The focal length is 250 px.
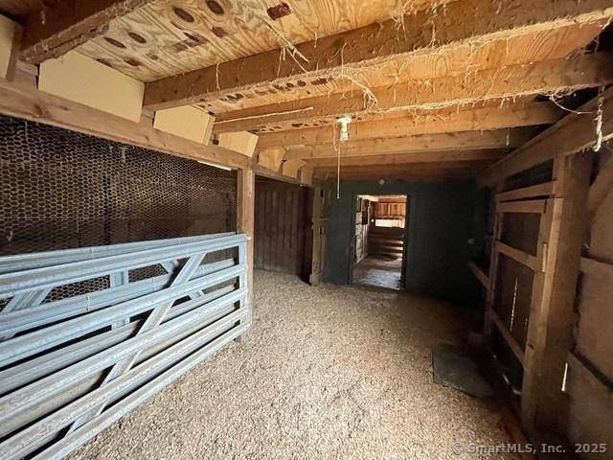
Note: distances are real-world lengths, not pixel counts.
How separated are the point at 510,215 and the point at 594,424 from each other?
1507 mm

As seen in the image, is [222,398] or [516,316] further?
[516,316]

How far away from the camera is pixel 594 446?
1.18 meters

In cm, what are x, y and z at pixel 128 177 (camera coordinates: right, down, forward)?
(-105, -31, 145)

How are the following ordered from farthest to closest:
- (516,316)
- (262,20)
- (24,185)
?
1. (516,316)
2. (24,185)
3. (262,20)

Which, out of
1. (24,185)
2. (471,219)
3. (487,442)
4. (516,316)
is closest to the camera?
(24,185)

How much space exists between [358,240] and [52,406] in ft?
19.7

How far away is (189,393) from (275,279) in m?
2.76

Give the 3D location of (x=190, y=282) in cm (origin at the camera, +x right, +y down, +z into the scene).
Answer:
(-82, 37, 173)

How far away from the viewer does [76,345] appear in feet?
3.88

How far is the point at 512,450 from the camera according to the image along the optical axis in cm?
132

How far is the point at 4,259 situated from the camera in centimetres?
96

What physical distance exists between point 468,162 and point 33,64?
136 inches

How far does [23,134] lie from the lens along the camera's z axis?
1043mm

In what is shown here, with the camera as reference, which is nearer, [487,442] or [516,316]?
[487,442]

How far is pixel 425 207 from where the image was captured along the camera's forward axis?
3822 millimetres

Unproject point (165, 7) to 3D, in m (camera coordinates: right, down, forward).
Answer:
(-0.43, -0.68, 0.76)

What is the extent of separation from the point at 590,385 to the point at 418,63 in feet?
5.73

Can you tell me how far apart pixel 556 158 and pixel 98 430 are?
2.89 meters

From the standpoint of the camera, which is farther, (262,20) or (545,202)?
(545,202)

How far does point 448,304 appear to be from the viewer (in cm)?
356

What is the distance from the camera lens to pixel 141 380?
1504 mm

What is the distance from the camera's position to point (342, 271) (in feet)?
14.6
